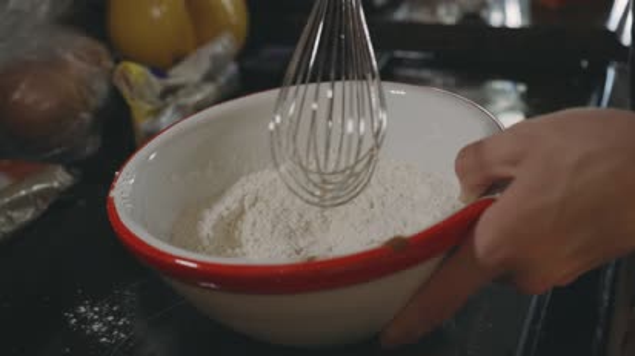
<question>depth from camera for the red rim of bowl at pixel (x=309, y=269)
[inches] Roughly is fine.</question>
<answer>~19 in</answer>
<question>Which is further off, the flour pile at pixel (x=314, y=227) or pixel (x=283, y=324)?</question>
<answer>the flour pile at pixel (x=314, y=227)</answer>
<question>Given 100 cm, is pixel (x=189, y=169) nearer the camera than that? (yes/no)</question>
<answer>yes</answer>
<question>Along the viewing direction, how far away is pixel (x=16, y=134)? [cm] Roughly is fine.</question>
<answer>~76 cm</answer>
